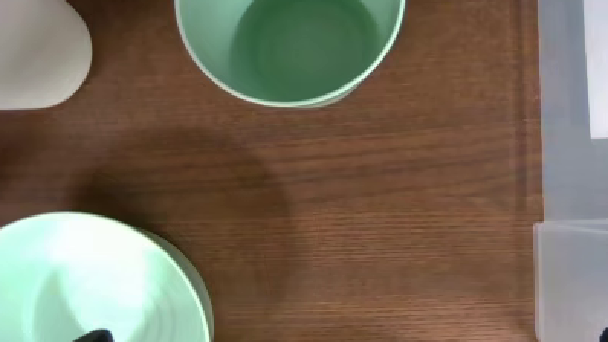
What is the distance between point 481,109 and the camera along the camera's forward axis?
0.244 metres

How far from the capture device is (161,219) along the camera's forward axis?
264 millimetres

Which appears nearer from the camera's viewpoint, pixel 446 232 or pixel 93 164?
pixel 446 232

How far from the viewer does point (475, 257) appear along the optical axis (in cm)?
24.4

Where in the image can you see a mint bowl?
(66, 332)

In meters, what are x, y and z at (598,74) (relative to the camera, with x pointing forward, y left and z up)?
(0.235, -0.149, 0.049)

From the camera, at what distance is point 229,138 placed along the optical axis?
0.260 m

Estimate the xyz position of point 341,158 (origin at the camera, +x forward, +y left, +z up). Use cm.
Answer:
(25.3, -2.0, 0.7)

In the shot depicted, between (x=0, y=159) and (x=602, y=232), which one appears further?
(x=0, y=159)

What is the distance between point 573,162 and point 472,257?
0.070 m

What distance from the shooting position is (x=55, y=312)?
26.6 centimetres

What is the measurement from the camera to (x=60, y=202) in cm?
27.1

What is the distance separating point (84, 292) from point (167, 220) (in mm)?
55

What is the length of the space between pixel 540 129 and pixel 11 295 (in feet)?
0.895

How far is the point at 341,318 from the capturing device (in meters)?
0.253

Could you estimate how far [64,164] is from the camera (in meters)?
0.270

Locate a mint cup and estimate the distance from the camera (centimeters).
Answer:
(289, 3), 24.9 centimeters

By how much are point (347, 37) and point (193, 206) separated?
116mm
